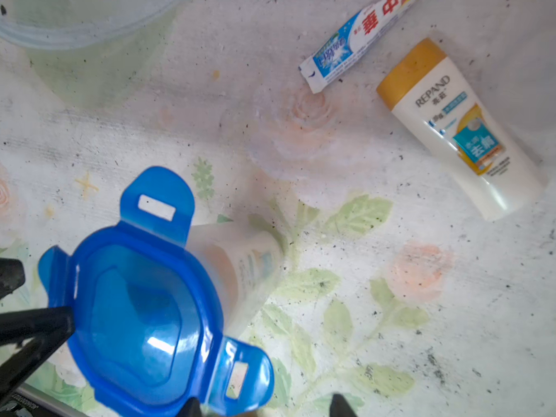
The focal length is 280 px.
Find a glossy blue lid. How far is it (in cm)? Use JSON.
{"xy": [153, 354], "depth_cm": 11.6}
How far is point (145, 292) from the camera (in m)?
0.112
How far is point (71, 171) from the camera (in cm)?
29.2
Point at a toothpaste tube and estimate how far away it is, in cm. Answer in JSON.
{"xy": [368, 24], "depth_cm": 19.2}
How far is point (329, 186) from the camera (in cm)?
22.7
